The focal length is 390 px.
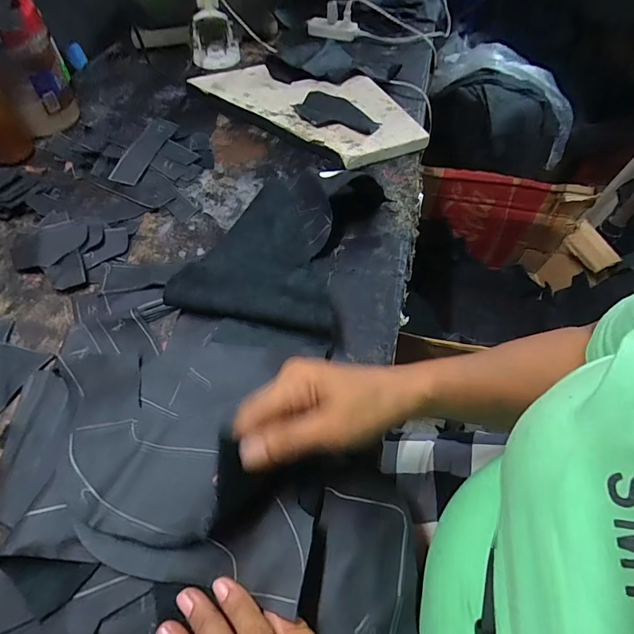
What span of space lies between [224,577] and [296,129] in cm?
53.7

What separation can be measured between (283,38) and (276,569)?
89.2cm

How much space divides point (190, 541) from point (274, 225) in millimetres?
324

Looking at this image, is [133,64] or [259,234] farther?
[133,64]

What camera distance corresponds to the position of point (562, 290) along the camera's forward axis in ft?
2.49

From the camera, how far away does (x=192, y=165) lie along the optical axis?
1.709 ft

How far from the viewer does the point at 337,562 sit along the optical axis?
0.868ft

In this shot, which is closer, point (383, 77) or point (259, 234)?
point (259, 234)

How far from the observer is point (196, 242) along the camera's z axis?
0.45 meters

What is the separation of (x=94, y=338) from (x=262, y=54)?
25.21 inches

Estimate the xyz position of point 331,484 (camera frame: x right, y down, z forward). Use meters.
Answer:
(0.011, 0.126, 0.291)

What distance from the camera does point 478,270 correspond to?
82.8cm

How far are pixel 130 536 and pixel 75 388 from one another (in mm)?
141

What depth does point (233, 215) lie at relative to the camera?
1.570 ft

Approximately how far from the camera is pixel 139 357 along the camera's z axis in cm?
34.1

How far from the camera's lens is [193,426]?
306 mm

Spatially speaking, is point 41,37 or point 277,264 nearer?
point 277,264

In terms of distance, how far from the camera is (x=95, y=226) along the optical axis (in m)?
0.44

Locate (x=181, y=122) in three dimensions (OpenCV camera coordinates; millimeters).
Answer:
(-220, -316, 627)

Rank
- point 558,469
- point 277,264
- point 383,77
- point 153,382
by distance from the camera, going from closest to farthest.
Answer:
point 558,469
point 153,382
point 277,264
point 383,77

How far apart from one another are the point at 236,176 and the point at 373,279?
25.1cm

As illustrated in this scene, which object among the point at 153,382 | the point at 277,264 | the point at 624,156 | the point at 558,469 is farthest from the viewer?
the point at 624,156

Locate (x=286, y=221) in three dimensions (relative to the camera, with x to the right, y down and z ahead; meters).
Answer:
(-0.036, -0.115, 0.463)
